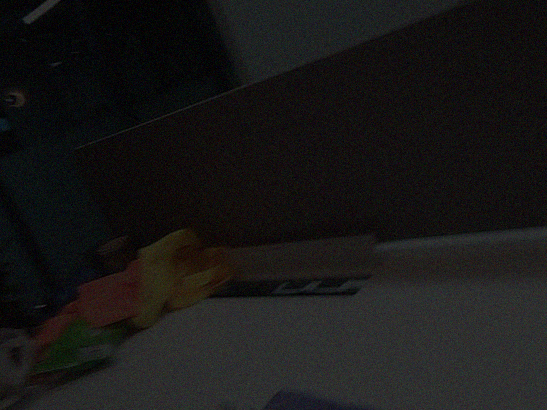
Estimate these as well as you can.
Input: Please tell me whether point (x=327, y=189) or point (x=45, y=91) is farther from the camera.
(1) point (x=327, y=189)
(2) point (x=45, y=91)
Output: 2
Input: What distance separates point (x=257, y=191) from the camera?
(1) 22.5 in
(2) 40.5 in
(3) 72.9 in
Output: 2
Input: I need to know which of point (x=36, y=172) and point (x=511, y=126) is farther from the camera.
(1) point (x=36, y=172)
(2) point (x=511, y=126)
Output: 1
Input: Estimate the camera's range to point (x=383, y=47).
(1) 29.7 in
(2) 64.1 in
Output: 1
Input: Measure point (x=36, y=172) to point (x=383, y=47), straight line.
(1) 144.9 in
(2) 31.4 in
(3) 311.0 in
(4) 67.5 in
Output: 1
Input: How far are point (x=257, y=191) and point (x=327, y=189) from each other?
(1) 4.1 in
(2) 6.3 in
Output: 2
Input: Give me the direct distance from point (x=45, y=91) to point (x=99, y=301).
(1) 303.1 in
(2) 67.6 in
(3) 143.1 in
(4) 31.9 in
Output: 3
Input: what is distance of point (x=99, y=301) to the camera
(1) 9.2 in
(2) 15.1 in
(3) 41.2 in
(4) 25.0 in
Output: 3
